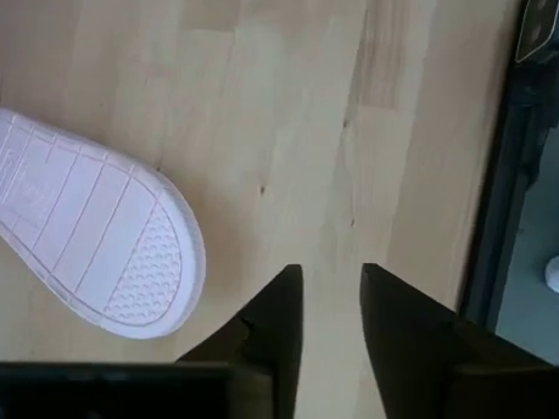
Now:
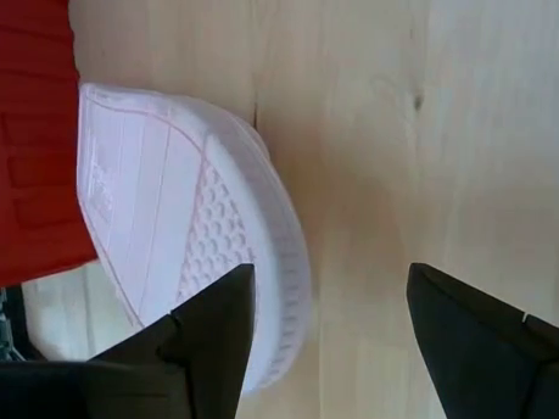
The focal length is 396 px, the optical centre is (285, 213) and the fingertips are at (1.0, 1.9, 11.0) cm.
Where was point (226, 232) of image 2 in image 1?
[166, 256]
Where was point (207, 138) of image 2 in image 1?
[161, 192]
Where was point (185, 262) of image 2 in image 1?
[126, 269]
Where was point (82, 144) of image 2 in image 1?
out of view
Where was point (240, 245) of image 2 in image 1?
[175, 265]
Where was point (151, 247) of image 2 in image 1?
[94, 256]
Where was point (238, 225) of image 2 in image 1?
[173, 251]
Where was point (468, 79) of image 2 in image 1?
[287, 186]
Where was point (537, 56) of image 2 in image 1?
[314, 186]
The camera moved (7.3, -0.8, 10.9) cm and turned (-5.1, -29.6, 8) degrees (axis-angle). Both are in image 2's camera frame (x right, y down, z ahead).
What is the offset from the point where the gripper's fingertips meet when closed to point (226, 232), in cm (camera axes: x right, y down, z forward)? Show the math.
Same point in image 1: (166, 256)
Lens distortion: small
Corrected for the turn = (166, 256) rotated by (5.1, 29.6, -8) degrees = (380, 221)
Shift in x = 380 - 226 = 154 px
Pixels from centre = 380 - 285 = 95 px
Depth = (focal length * move right - pixels from centre * move ahead) / shift = (396 * 7.3 - 95 * 10.9) / 154 = (2890.8 - 1035.5) / 154 = 1855.3 / 154 = 12.0 cm
Right of the camera = (x - centre x) * depth / focal length = (226 - 285) * 12.0 / 396 = -1.8 cm
Down from the camera = (y - centre y) * depth / focal length = (232 - 213) * 12.0 / 396 = 0.6 cm
From the fingertips = (right, down, depth) - fingertips = (-1.8, 0.6, 12.0) - (1.0, 1.9, 11.0) = (-2.8, -1.3, 1.0) cm
Would closing now pinch that exact spot? maybe
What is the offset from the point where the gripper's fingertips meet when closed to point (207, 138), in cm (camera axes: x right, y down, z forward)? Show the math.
Same point in image 1: (161, 192)
Lens distortion: small
Corrected for the turn = (161, 192) rotated by (5.1, 29.6, -8) degrees = (366, 160)
Shift in x = 366 - 207 = 159 px
Pixels from centre = 366 - 285 = 81 px
Depth = (focal length * move right - pixels from centre * move ahead) / shift = (396 * 7.3 - 81 * 10.9) / 159 = (2890.8 - 882.9) / 159 = 2007.9 / 159 = 12.6 cm
Right of the camera = (x - centre x) * depth / focal length = (207 - 285) * 12.6 / 396 = -2.5 cm
Down from the camera = (y - centre y) * depth / focal length = (138 - 213) * 12.6 / 396 = -2.4 cm
From the fingertips = (right, down, depth) - fingertips = (-2.5, -2.4, 12.6) - (1.0, 1.9, 11.0) = (-3.5, -4.3, 1.6) cm
Would closing now pinch that exact spot? no
